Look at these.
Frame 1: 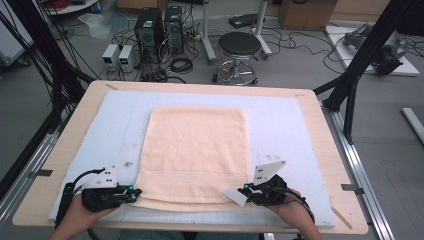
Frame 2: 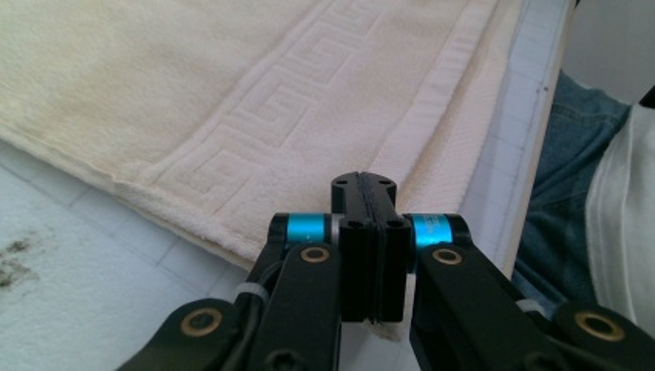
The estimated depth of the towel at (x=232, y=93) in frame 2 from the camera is 176 millimeters.
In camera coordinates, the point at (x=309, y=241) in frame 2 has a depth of 85 millimeters.
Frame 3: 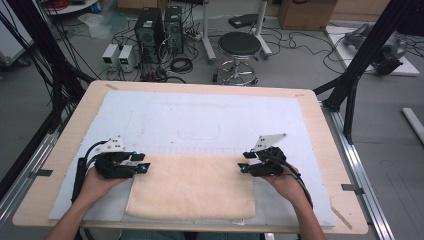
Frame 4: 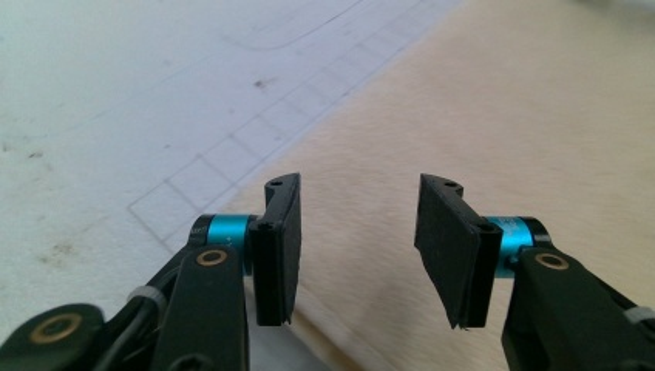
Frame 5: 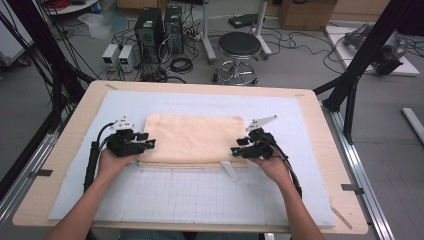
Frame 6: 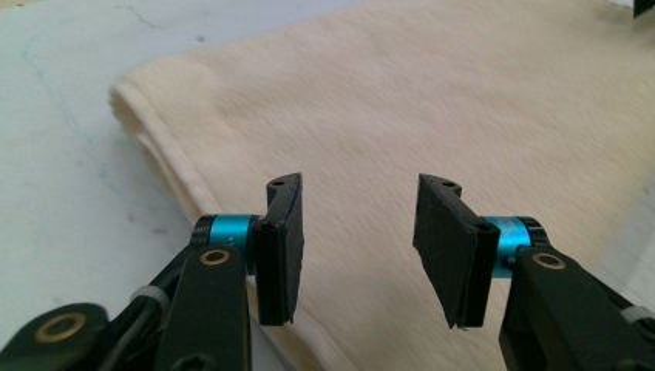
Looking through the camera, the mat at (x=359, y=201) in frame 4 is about 161 millimeters away.
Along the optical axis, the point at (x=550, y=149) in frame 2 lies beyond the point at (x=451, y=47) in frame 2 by 76 millimeters.
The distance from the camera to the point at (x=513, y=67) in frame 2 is 209 millimeters.
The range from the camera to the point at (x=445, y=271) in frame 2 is 67 millimeters.
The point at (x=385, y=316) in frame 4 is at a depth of 132 millimeters.
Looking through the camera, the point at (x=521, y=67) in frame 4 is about 245 millimeters away.
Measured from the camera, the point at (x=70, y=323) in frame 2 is 115 millimeters away.
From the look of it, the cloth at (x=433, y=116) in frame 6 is 191 millimeters from the camera.
